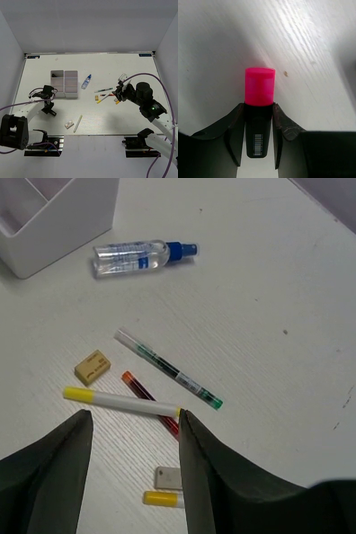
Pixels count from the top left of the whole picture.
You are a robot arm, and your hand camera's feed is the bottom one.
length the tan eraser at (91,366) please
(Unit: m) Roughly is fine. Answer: 0.04 m
